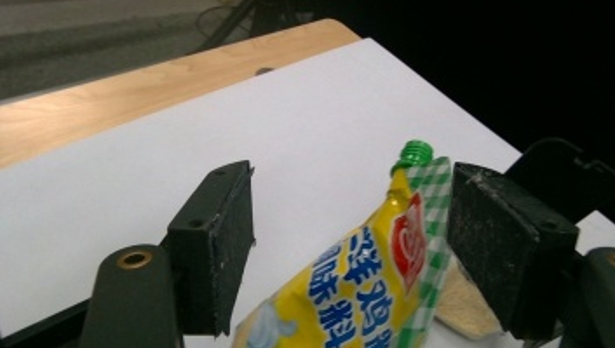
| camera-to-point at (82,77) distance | 129.0 centimeters. |
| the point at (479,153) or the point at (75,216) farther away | The point at (479,153). |
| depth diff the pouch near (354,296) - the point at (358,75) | -38.7 centimeters. |
